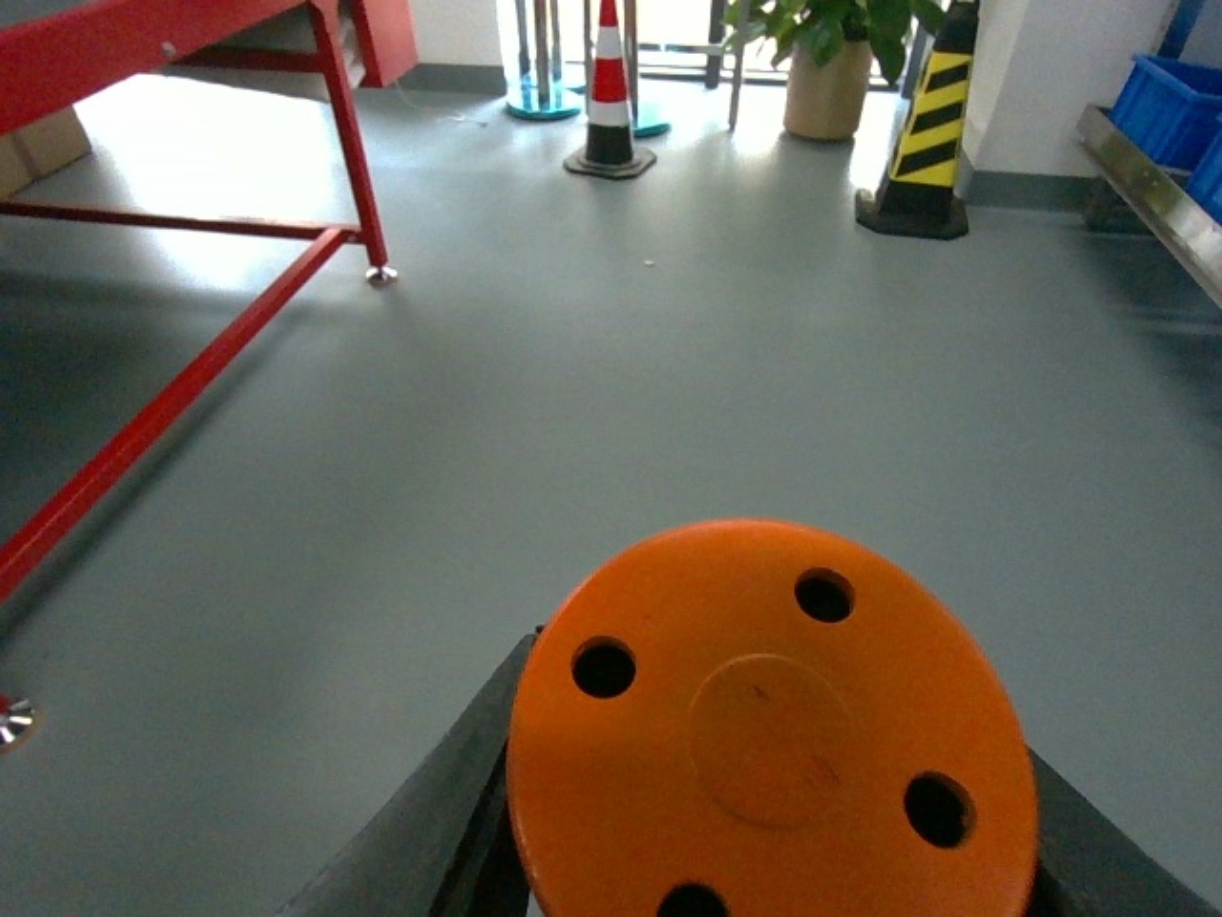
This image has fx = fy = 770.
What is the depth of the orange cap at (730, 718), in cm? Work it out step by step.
Actual size ≈ 4.4 cm
Endpoints: (510, 718), (1018, 718)
Size in pixels = 1018 − 510 = 508 px
Depth = focal length × actual size ÷ size in pixels = 770 × 4.4 ÷ 508 = 6.7 cm
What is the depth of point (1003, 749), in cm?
6.7
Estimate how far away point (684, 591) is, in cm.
7.2
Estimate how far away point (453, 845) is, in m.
0.064
